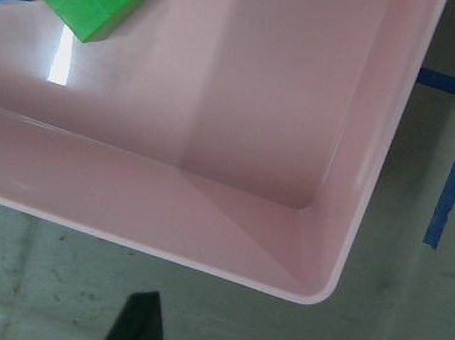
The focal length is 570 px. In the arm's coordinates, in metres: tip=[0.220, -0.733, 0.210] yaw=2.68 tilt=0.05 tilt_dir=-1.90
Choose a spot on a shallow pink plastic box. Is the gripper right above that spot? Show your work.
Shallow pink plastic box: at (212, 139)
Where the gripper would land: (309, 168)
Error right in the image: about -0.062 m
Error up in the image: about 0.021 m
Image right, in the arm's axes = (cos(yaw), sin(yaw)) = (cos(2.68), sin(2.68)) = (-0.895, 0.445)
Image up, in the arm's axes = (-sin(yaw), cos(yaw)) = (-0.445, -0.895)
Move = error right * image right + error up * image up = -0.062 * (-0.895, 0.445) + 0.021 * (-0.445, -0.895) = (0.046, -0.046) m
New position = tip + move = (0.220, -0.733) + (0.046, -0.046) = (0.266, -0.779) m
Length of the move = sqrt(0.046^2 + (-0.046)^2) = 0.065 m
Lined up (within 0.02 m)? 0.065 >= 0.02, so no
